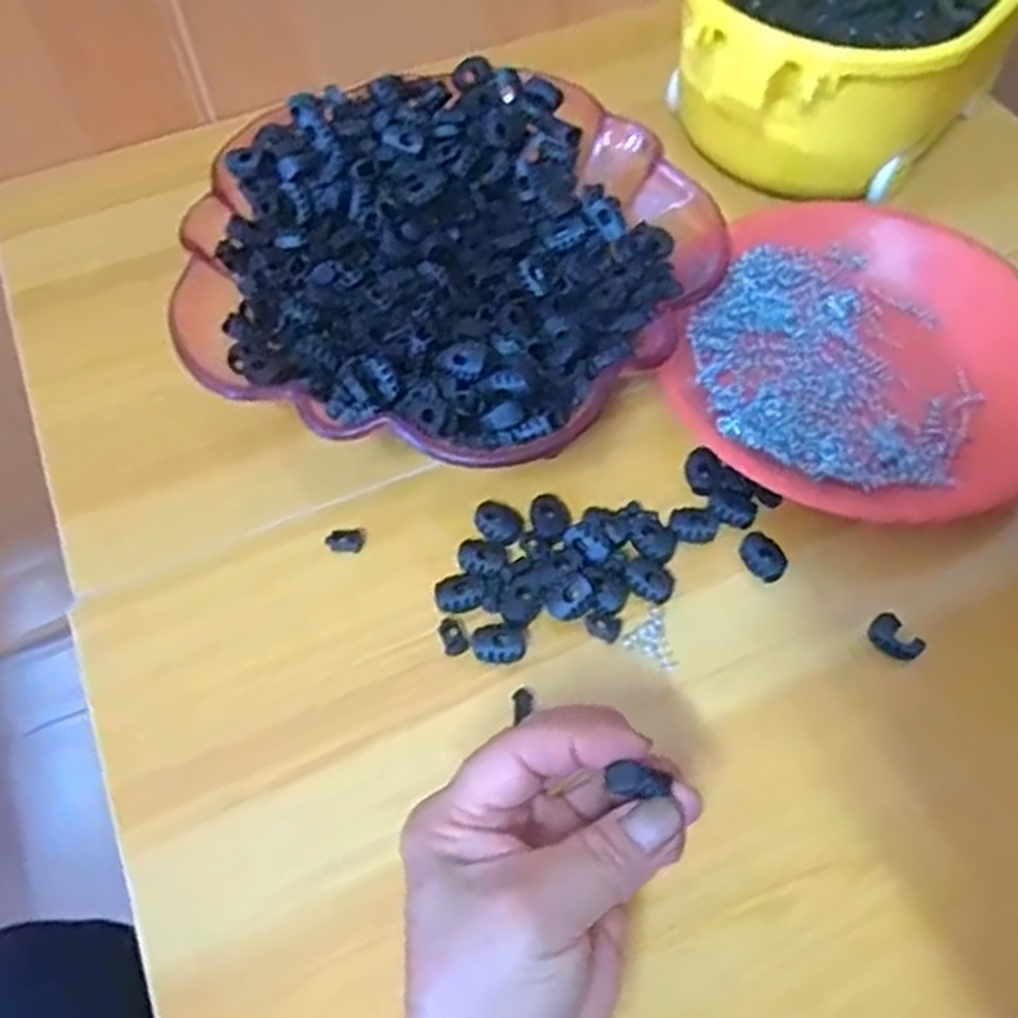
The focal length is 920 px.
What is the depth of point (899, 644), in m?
0.380
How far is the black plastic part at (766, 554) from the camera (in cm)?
40.5
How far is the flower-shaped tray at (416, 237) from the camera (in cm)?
45.7
